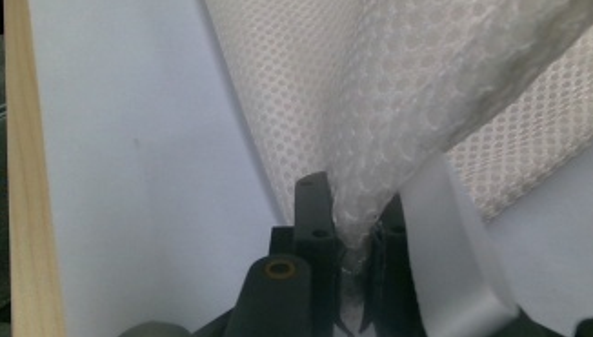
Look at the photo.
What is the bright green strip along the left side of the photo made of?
The strip on the left isn't green; it is a pale tan color and looks like wood.

What depth does the camera see the surface at (124, 203) at? Measure in millimetres.
Approximately 157 mm

More than 390 mm between the camera and the surface at (170, 91)?
No

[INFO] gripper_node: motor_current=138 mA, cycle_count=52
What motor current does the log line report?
The log line reports a motor current of 138 mA.

Depth estimate for the surface at (119, 124), please. Measure in millimetres.
Approximately 184 mm

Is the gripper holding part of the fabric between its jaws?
Yes, a bunched part of the fabric is pinched between the jaws.

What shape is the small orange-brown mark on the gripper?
It is a ring, looking like a flattened oval from this angle.

Tell me if the cloth seen at (432, 64) is farther away than the surface at (555, 110).
No

